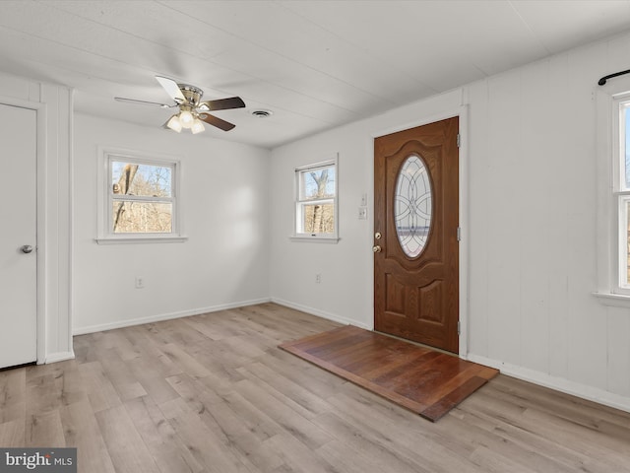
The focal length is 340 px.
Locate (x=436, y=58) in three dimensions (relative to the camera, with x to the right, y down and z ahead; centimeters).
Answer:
(90, -132, 252)

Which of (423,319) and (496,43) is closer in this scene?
(496,43)

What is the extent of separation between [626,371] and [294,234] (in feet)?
12.0

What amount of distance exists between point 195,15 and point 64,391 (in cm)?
266

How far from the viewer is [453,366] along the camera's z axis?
281 centimetres

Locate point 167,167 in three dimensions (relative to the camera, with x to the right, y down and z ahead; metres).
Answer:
(-1.90, -0.90, 4.39)

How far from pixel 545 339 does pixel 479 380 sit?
57cm

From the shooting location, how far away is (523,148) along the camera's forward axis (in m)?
2.62

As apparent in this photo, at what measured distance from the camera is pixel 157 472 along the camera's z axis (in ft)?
5.29

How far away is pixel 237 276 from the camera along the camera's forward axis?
4984mm

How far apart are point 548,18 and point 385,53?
0.98 meters

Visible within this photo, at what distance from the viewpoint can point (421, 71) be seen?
8.94ft

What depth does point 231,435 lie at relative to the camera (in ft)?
6.28

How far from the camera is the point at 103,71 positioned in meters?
2.70

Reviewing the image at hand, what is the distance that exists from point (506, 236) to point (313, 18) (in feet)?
7.00

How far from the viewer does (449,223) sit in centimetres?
310

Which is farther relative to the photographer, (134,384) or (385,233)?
(385,233)

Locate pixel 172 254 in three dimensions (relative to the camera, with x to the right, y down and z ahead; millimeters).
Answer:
(-1837, 235, 4391)

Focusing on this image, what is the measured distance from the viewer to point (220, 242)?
4805 millimetres

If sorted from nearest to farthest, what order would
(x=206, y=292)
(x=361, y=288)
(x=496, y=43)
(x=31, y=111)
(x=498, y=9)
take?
(x=498, y=9) → (x=496, y=43) → (x=31, y=111) → (x=361, y=288) → (x=206, y=292)

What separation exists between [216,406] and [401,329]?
6.67 ft

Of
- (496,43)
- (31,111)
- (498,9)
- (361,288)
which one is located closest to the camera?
(498,9)
